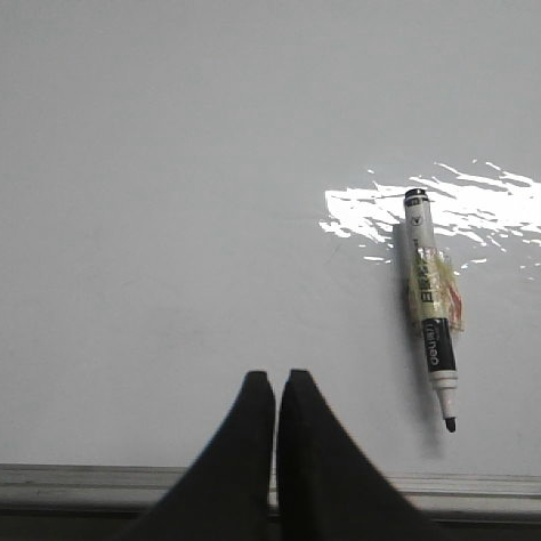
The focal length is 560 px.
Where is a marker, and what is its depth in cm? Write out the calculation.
Position in the image: (432, 311)
Edges: (414, 188), (450, 430)
Span in the image = √((450 - 414)² + (430 - 188)²) = 245 px
Actual span ≈ 13.5 cm
Depth = focal length × actual span / span in the image = 560 × 13.5 / 245 = 30.9 cm
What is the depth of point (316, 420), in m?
0.09
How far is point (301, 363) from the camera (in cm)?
31.2
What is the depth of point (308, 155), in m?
0.37
